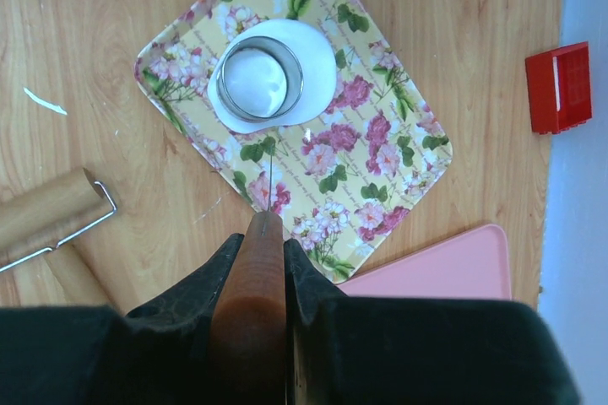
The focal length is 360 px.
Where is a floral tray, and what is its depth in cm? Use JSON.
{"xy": [380, 161], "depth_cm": 39.7}
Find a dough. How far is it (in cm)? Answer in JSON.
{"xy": [308, 72], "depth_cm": 34.3}
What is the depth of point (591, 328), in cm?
48.7
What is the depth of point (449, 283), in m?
0.459
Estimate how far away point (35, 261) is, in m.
0.300
